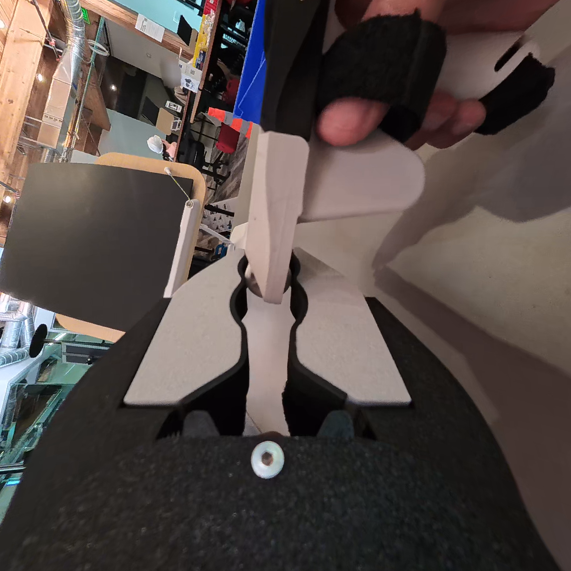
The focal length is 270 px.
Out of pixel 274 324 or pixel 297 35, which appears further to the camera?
pixel 274 324

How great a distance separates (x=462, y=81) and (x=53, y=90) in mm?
6384

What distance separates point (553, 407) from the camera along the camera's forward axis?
0.125 metres

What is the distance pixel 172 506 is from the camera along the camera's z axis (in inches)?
1.74

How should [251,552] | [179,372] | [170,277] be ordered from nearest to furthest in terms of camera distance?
[251,552]
[179,372]
[170,277]

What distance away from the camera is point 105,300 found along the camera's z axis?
46.4 centimetres

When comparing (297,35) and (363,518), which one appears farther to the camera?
(297,35)

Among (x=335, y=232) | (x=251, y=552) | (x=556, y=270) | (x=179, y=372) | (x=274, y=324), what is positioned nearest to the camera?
(x=251, y=552)

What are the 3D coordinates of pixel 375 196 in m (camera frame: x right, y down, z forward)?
(0.030, -0.030, 0.091)

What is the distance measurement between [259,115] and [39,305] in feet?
1.737

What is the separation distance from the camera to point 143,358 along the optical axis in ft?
0.235

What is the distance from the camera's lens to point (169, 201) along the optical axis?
0.460m

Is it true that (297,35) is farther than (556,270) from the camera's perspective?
No

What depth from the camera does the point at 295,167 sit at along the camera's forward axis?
0.264 ft

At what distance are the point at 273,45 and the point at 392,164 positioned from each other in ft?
0.168

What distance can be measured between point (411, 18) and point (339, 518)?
116mm

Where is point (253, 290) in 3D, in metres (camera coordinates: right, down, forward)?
(-0.014, 0.002, 0.116)

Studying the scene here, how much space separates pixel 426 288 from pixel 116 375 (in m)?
0.182

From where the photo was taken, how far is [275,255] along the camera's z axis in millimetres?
89

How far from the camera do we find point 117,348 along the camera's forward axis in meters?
0.074

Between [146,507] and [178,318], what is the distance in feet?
0.160

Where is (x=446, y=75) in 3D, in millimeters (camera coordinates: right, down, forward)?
(67, -88, 112)

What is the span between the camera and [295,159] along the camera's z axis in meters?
0.080
